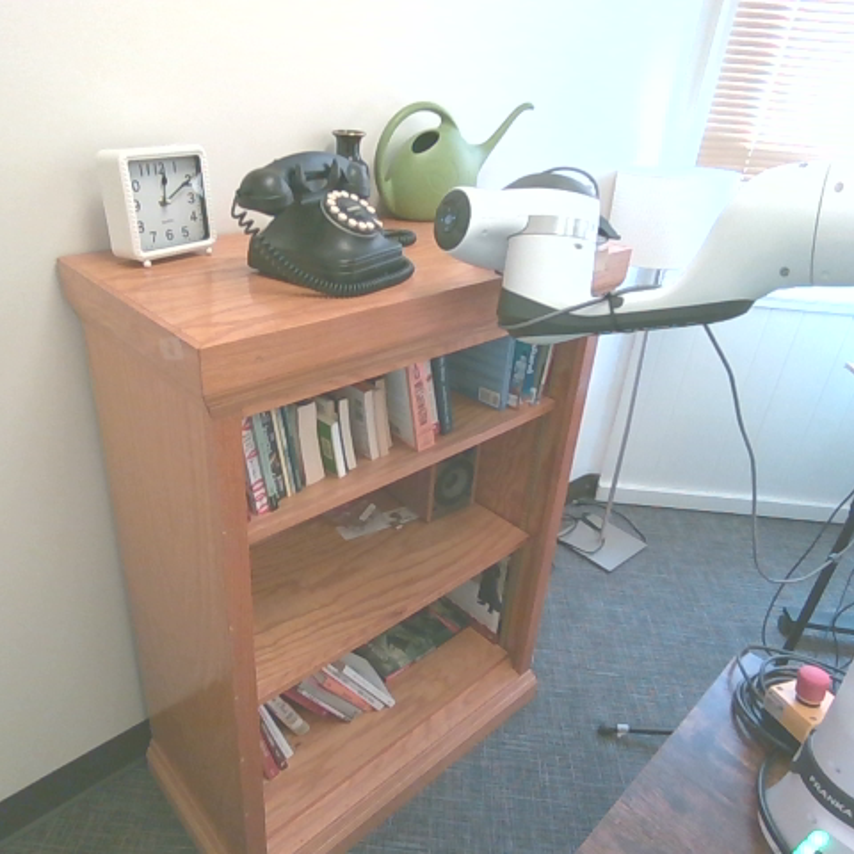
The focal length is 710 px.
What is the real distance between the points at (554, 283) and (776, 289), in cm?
20.8
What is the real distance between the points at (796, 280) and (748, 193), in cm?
9.0
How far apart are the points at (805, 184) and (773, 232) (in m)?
0.045
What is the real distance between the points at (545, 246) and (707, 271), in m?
0.164
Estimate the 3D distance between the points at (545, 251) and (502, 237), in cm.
6.4
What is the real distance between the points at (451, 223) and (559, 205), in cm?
12.3
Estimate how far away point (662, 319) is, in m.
0.708
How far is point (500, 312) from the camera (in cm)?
79.9
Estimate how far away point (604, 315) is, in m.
0.739
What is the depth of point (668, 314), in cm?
70.2
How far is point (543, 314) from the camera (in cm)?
76.4
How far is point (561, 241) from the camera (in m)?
0.756
